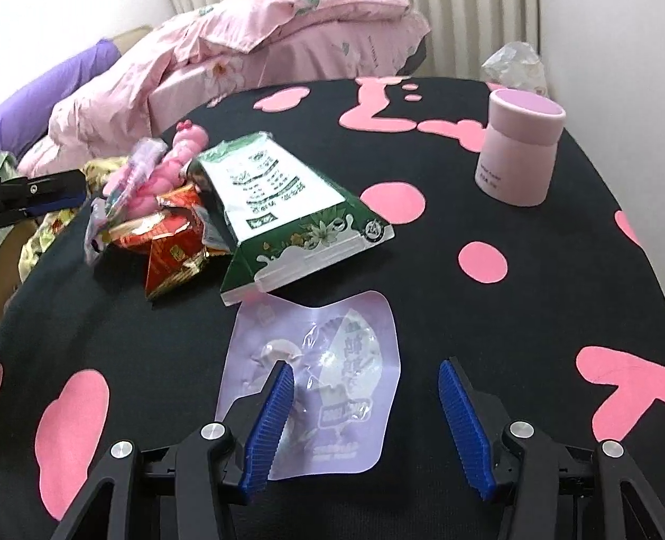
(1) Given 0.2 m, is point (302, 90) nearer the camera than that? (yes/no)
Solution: No.
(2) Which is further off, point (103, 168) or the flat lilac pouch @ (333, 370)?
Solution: point (103, 168)
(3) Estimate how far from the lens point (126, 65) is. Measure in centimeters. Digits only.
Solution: 55.4
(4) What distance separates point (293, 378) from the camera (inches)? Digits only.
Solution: 4.7
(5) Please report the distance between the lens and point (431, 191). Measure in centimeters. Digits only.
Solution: 20.2
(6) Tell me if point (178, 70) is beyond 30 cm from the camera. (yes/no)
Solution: Yes.
